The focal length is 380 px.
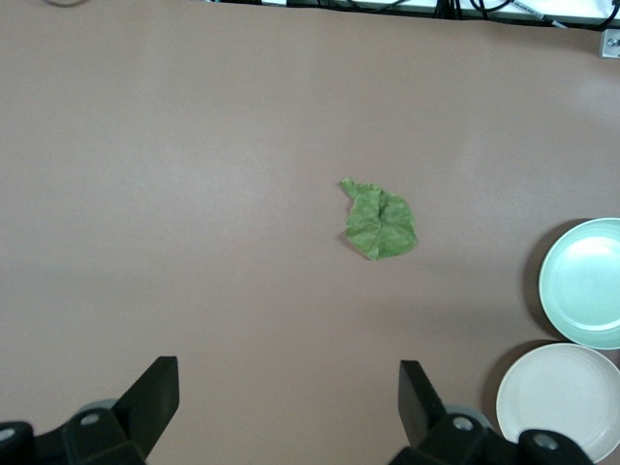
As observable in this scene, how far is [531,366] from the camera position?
1.901ft

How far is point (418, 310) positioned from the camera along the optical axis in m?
0.591

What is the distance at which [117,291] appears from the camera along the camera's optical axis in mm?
608

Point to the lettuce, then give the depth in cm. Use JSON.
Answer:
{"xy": [379, 222], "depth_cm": 58.0}

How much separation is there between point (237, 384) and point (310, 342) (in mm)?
138

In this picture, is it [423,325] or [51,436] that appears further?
[423,325]

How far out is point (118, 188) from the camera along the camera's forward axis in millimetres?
600

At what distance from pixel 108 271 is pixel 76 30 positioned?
1.270 feet

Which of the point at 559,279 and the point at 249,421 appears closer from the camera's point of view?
the point at 559,279

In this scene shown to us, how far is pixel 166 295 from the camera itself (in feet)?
1.985

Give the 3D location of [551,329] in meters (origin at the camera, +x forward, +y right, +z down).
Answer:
(0.584, 0.374, 0.146)

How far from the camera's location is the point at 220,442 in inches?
24.14

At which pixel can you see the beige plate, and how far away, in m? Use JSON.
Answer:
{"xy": [562, 400], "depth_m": 0.580}

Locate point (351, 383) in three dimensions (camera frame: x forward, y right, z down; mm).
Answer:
(600, 61, 235)

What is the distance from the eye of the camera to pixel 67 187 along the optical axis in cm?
60.3

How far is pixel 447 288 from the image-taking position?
587mm

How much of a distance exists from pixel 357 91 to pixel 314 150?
0.113 meters

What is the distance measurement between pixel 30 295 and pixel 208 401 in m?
0.342

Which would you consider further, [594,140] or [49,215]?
[49,215]
